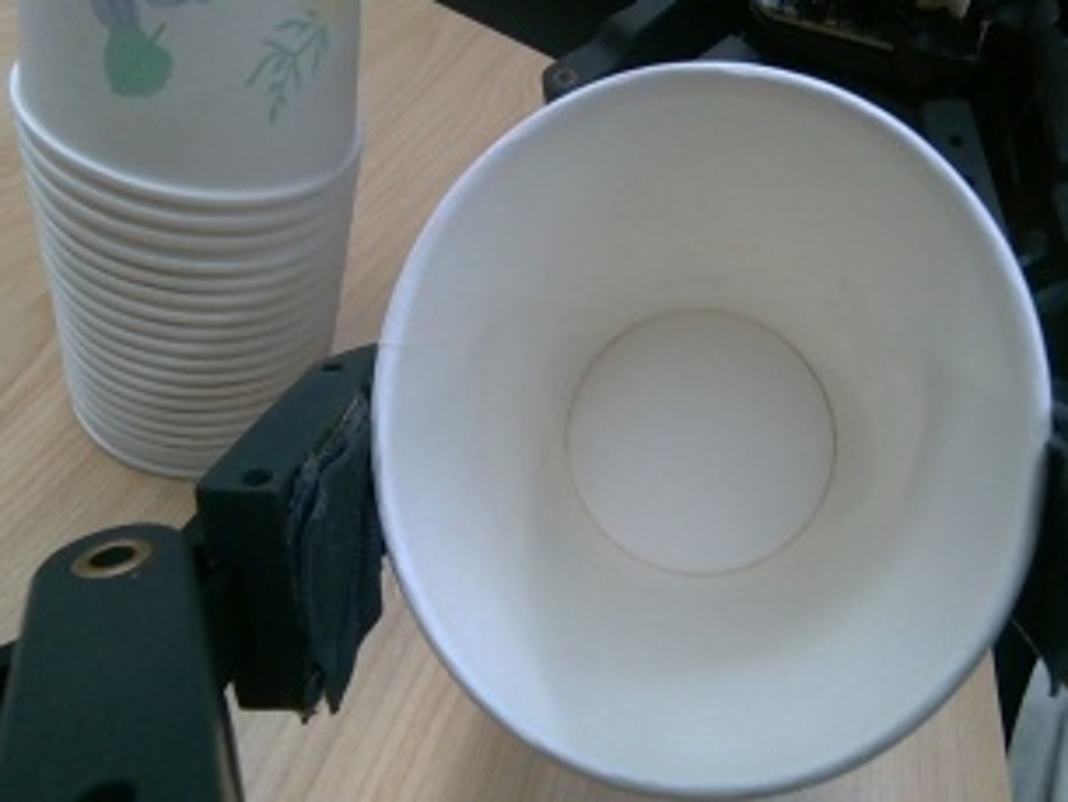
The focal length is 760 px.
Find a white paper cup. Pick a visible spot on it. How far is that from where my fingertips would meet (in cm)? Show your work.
Where the fingertips would meet: pixel (659, 395), depth: about 11.2 cm
White paper cup: pixel (712, 393), depth: about 12.8 cm
Forward = object depth - fingertip depth = 12.8 - 11.2 = 1.6 cm
Right of the fingertips: about 1.0 cm
Down from the fingertips: about 0.0 cm
Distance = sqrt(forward^2 + right^2 + down^2) = sqrt(1.6^2 + 1.0^2 + 0.0^2) = 1.9 cm
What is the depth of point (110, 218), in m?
0.16
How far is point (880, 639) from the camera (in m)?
0.09
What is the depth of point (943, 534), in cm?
8.9
